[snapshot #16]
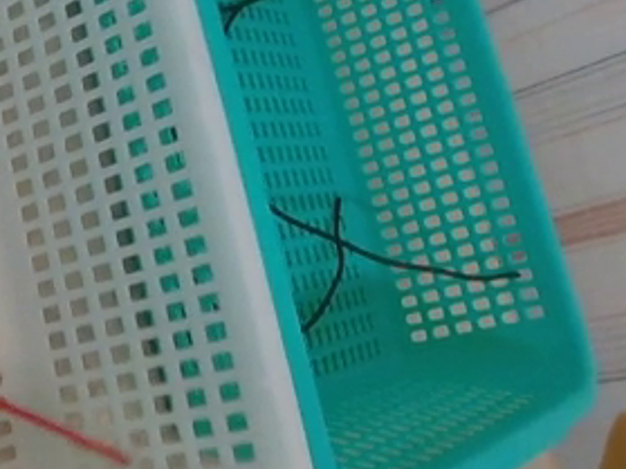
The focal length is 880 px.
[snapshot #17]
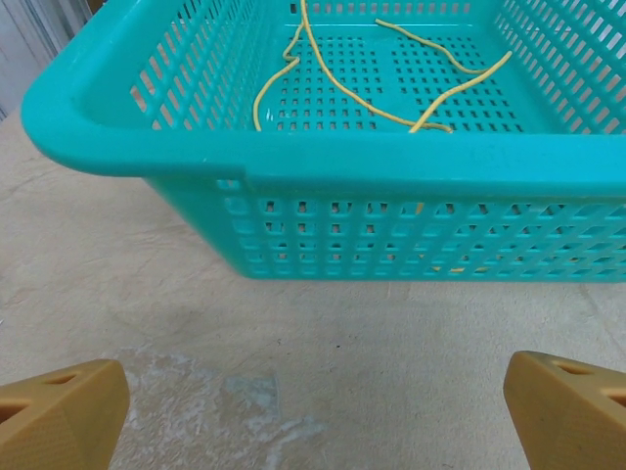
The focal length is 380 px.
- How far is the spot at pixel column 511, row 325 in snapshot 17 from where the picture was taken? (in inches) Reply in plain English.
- The depth of the spot at pixel column 511, row 325 in snapshot 17 is 6.6 inches.
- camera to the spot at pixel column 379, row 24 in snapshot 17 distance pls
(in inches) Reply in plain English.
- The spot at pixel column 379, row 24 in snapshot 17 appears at a camera distance of 13.8 inches.
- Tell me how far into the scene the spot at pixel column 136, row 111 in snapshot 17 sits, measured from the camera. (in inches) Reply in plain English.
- The estimated depth of the spot at pixel column 136, row 111 in snapshot 17 from the camera is 4.9 inches.
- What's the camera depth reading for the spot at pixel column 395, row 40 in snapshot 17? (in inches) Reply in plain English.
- Measured from the camera, the spot at pixel column 395, row 40 in snapshot 17 is 13.4 inches away.
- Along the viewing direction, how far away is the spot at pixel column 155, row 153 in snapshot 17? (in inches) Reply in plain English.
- Relative to the camera, the spot at pixel column 155, row 153 in snapshot 17 sits at a depth of 3.3 inches.
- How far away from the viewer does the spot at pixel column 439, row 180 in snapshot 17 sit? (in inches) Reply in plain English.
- The spot at pixel column 439, row 180 in snapshot 17 appears at a camera distance of 3.2 inches.
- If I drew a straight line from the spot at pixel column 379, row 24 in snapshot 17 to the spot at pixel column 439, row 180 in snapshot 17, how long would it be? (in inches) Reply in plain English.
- The distance from the spot at pixel column 379, row 24 in snapshot 17 to the spot at pixel column 439, row 180 in snapshot 17 is 12.9 inches.
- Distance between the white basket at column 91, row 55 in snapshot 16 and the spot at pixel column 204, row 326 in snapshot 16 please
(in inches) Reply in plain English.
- The white basket at column 91, row 55 in snapshot 16 and the spot at pixel column 204, row 326 in snapshot 16 are 4.6 inches apart.
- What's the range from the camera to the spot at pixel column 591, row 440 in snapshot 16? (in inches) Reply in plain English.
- Looking through the camera, the spot at pixel column 591, row 440 in snapshot 16 is about 30.0 inches away.
